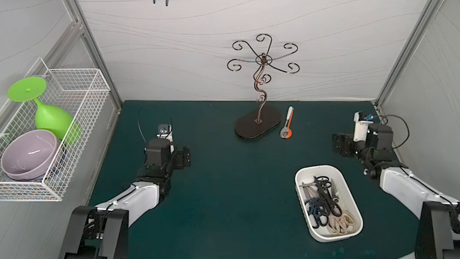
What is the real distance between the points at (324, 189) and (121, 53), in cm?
90.6
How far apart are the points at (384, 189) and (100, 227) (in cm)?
61.3
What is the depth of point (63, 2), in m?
0.88
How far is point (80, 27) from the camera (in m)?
0.95
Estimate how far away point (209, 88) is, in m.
1.21
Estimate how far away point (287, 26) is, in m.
0.99
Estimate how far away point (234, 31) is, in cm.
98.9
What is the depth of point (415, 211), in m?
0.54
